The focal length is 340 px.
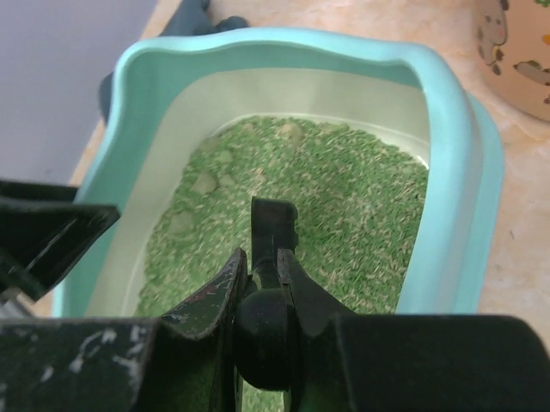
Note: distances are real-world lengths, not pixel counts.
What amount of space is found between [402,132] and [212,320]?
304 mm

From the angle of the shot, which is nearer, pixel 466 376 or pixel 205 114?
pixel 466 376

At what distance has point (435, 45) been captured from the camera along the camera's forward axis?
1.148ft

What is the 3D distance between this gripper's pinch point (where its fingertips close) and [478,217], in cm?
15.3

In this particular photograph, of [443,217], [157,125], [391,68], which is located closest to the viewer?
[443,217]

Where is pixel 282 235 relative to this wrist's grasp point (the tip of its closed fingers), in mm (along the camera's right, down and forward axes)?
(8, -6, 35)

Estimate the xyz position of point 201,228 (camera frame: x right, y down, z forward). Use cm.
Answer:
(-8.2, 2.2, 37.7)

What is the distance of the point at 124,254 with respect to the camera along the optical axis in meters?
0.365

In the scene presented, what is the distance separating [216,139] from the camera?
40.1cm

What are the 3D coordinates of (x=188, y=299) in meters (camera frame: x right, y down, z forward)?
(-0.023, 0.024, 0.089)

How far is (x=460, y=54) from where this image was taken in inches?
13.28

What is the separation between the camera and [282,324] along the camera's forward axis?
0.276 ft

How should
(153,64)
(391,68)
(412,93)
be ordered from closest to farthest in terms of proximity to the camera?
(391,68) < (412,93) < (153,64)

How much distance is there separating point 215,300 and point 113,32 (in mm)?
639

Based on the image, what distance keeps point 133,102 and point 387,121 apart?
0.772ft

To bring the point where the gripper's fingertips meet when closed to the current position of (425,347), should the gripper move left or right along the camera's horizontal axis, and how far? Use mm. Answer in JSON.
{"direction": "right", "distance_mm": 19}

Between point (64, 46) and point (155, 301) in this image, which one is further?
point (64, 46)

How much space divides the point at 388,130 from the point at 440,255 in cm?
19.7

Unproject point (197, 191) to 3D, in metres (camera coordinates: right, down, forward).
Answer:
(-0.090, -0.020, 0.391)

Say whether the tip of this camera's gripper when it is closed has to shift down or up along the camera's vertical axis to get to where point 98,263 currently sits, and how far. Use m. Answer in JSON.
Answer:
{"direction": "down", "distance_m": 0.036}

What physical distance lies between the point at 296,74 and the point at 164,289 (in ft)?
0.868

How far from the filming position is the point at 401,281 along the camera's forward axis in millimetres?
307

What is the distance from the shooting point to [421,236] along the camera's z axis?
0.564ft

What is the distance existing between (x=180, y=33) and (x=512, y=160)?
41.0 centimetres

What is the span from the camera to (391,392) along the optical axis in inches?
1.19

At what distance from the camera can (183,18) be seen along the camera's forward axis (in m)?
0.448

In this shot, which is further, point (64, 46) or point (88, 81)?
point (88, 81)
